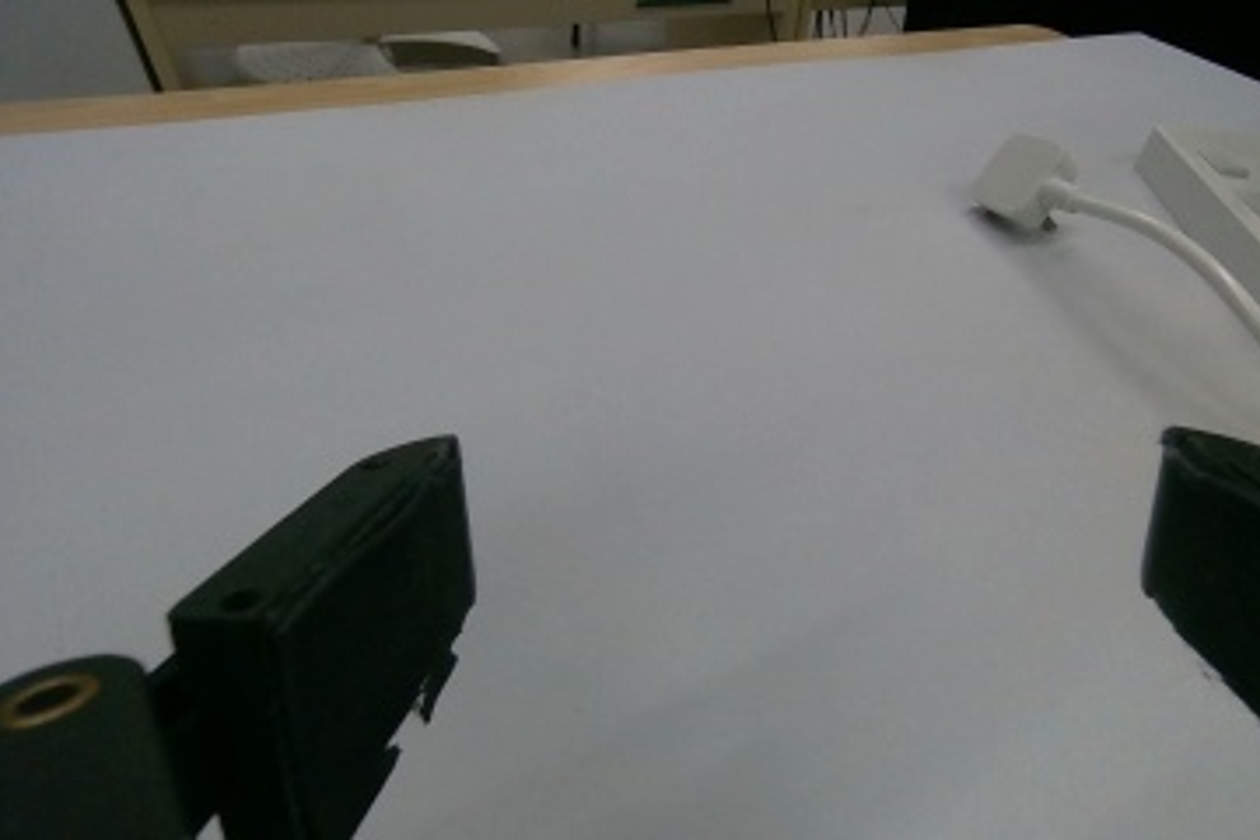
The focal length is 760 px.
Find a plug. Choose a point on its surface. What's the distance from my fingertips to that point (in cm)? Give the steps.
Where the fingertips would meet: at (793, 471), depth ≈ 11.4 cm
Plug: at (1030, 162), depth ≈ 33.5 cm
Forward = object depth − fingertip depth = 33.5 − 11.4 = 22.1 cm
Right of the fingertips ≈ 12.4 cm
Down from the fingertips ≈ -12.2 cm
Straight-line distance = √(forward² + right² + down²) = √(22.1² + 12.4² + (-12.2)²) = 28.1 cm
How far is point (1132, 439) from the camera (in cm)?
24.7
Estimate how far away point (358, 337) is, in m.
0.245
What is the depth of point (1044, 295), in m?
0.307
